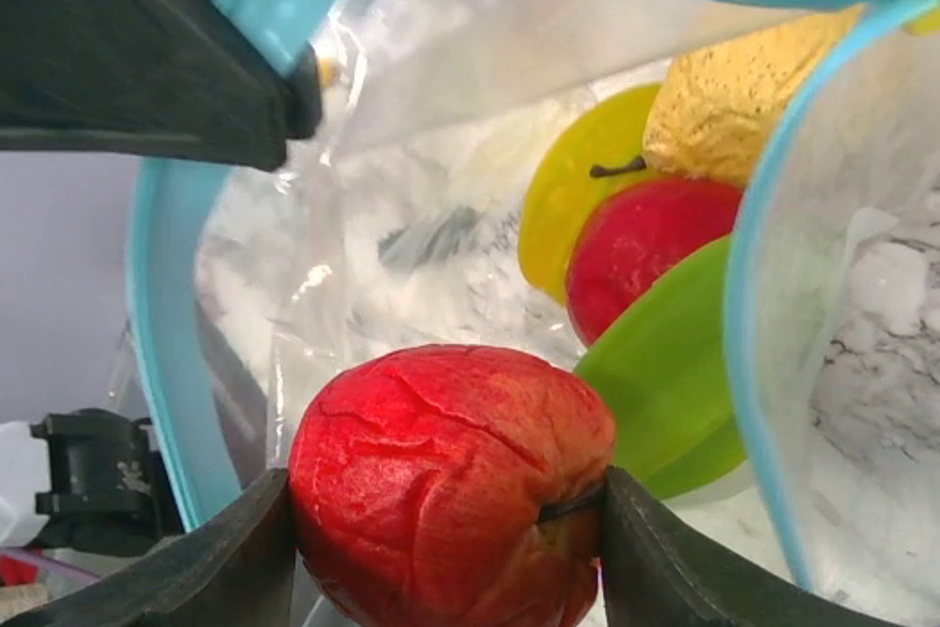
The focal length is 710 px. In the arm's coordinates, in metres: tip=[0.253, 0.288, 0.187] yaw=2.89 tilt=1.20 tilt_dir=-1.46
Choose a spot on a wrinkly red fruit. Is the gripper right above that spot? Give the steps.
Wrinkly red fruit: pixel (446, 516)
Spot straight below the gripper: (765, 497)
Offset right in the picture ≈ 0.026 m (measured parallel to the ground, though from here the point appears left of the landing spot)
Offset up in the picture ≈ -0.007 m
Picture right, in the arm's axes = (cos(yaw), sin(yaw)) = (cos(2.89), sin(2.89)) = (-0.969, 0.249)
Picture up, in the arm's axes = (-sin(yaw), cos(yaw)) = (-0.249, -0.969)
Move = offset right × picture right + offset up × picture up = 0.026 × (-0.969, 0.249) + (-0.007) × (-0.249, -0.969) = (-0.023, 0.013) m
New position = tip + move = (0.253, 0.288) + (-0.023, 0.013) = (0.230, 0.301) m
Distance to move = √((-0.023)² + 0.013²) = 0.026 m
Lined up (within 0.02 m)? 0.026 ≥ 0.02, so no
